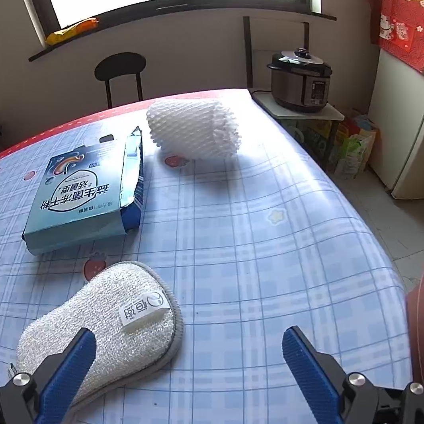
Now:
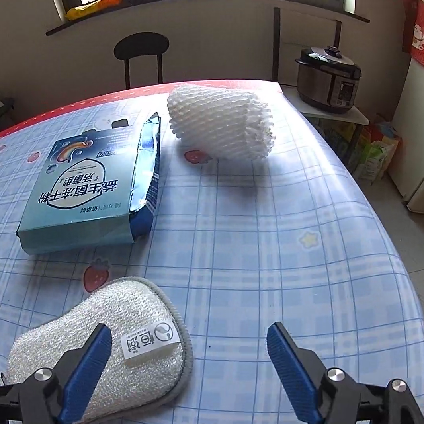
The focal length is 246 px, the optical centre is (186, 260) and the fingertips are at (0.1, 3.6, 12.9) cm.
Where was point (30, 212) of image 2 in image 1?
[33, 218]
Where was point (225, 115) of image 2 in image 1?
[195, 122]
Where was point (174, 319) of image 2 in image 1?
[164, 290]
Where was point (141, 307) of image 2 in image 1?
[135, 282]
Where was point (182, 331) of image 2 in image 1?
[171, 300]
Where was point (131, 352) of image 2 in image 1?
[128, 319]
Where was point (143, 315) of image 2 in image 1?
[136, 288]
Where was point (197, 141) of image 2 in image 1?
[174, 147]
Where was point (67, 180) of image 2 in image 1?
[65, 189]
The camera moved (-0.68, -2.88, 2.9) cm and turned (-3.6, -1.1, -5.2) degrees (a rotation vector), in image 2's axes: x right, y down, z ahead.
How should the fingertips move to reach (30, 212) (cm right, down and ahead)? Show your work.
Match in image 1: (33, 218)
Lens distortion: too large to triangulate
Depth by eye ≈ 18.9 cm
Right of the camera ≈ -14.3 cm
Down from the camera ≈ -4.4 cm
From the fingertips = (right, down, depth) - fingertips = (-14.3, -4.4, 18.9) - (0.1, 3.6, 12.9) = (-14.4, -8.0, 6.0) cm
Would closing now pinch that exact spot? no
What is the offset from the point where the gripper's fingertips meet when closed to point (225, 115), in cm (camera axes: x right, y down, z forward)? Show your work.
Match in image 1: (195, 122)
Lens distortion: large, but it has little effect on this depth
With the camera's turn undone = (195, 122) rotated by (3.6, 1.1, 5.2) degrees = (214, 102)
Shift in y = 102 - 115 = -13 px
Pixels from centre = 102 - 260 = -158 px
Depth = (focal length × move down - pixels from centre × move ahead) / shift = (246 × (-2.88) - (-158) × 2.9) / (-13) = (-708.48 - (-458.2)) / (-13) = -250.28 / (-13) = 19.3 cm
Right of the camera ≈ 3.5 cm
Down from the camera ≈ -13.2 cm
From the fingertips = (right, down, depth) - fingertips = (3.5, -13.2, 19.3) - (0.1, 3.6, 12.9) = (3.4, -16.8, 6.4) cm
Would closing now pinch that exact spot? no
